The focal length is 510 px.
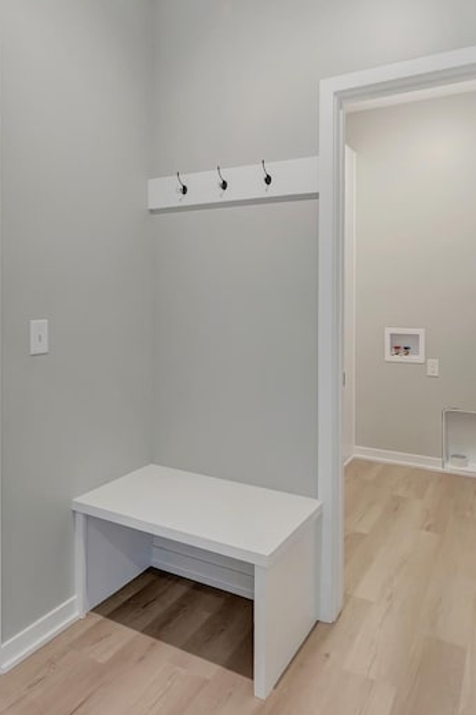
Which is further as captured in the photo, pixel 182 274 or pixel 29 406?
pixel 182 274

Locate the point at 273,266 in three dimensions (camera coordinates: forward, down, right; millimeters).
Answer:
(2059, -383, 145)

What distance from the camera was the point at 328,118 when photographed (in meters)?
1.85

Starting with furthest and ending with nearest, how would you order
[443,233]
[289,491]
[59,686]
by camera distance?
[443,233] → [289,491] → [59,686]

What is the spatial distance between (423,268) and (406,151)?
899mm

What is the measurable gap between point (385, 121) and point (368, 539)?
3002 millimetres

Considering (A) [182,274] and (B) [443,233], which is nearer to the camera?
(A) [182,274]

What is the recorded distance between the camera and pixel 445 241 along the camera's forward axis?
3.70m

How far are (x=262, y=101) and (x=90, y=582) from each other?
2.07m

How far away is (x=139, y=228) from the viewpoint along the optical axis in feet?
7.52

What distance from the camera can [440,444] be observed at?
3842 millimetres

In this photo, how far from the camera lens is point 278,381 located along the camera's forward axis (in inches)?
82.5

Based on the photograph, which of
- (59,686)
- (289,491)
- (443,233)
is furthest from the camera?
(443,233)

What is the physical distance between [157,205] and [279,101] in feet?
2.34

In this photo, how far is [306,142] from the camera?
193 cm

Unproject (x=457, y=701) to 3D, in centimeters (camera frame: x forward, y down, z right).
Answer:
(168, 108, 69)

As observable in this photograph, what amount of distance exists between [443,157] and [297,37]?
84.5 inches

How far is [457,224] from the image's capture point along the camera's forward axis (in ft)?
11.9

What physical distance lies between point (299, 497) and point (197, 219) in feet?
4.12

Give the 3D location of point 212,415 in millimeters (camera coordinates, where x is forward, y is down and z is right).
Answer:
(2284, 248, -111)

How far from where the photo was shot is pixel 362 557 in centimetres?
256

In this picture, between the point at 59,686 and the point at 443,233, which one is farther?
the point at 443,233

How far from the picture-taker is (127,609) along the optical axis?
218cm
